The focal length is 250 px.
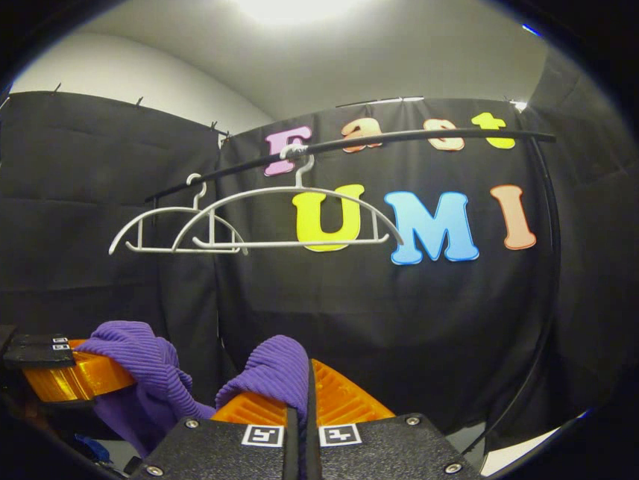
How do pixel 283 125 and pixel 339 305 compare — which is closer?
pixel 339 305

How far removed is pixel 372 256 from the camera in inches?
33.85

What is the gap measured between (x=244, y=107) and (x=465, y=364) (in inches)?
134.96

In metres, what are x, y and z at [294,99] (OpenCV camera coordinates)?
(-0.271, -2.029, 2.542)

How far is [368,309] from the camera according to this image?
797 mm

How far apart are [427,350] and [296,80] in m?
2.99

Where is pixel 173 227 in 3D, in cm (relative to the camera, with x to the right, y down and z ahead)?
(-68.7, -7.6, 97.8)

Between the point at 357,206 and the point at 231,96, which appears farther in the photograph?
the point at 231,96

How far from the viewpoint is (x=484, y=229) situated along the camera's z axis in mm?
744

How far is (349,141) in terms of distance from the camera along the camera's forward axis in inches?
14.10

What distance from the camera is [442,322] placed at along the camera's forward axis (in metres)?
0.70

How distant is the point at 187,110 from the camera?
5.841ft

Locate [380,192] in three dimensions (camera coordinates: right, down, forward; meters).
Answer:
(0.254, -0.221, 0.951)

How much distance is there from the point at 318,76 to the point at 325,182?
6.774 ft

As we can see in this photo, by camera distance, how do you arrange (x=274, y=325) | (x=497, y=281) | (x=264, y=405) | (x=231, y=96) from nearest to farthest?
(x=264, y=405) → (x=497, y=281) → (x=274, y=325) → (x=231, y=96)

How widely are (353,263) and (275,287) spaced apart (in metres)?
0.34

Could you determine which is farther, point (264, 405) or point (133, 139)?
point (133, 139)

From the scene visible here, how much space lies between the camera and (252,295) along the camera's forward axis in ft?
3.17

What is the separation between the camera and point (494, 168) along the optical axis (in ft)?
2.58

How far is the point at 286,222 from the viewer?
1061 millimetres

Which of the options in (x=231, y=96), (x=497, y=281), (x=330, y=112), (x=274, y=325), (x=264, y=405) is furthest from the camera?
(x=231, y=96)

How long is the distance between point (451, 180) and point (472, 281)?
46.4 centimetres

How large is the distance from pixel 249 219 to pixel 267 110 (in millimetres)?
2517
